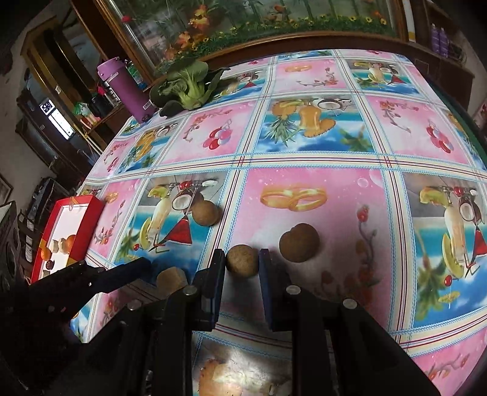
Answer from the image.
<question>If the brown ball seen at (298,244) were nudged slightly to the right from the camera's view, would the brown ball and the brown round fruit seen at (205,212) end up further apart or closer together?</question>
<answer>Further apart</answer>
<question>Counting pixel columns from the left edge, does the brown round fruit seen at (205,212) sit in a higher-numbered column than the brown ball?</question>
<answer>No</answer>
